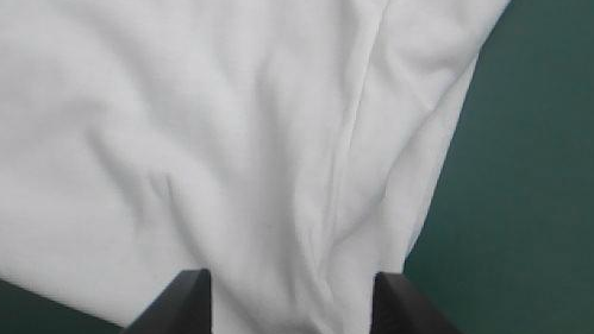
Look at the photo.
the T-shirt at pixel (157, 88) depth from viewpoint (m) = 0.29
the T-shirt alignment move from the gripper axis (m; use signs: + is right and down) = [-0.06, +0.00]
